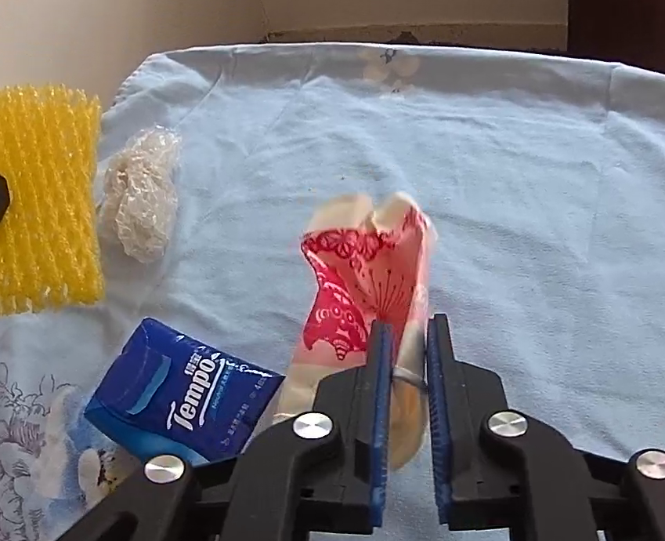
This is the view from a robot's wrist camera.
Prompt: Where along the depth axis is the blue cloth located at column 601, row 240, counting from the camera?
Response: Roughly 18.9 cm from the viewpoint.

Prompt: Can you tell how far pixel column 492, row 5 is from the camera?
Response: I'd estimate 110.8 cm.

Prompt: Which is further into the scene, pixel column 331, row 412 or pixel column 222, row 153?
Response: Pixel column 222, row 153, by depth.

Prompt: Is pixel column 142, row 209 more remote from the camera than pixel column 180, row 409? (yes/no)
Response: yes

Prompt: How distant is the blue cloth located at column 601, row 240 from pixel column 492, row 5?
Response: About 119.3 cm, straight-line.

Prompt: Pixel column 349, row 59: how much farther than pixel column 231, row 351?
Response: by 11.0 cm

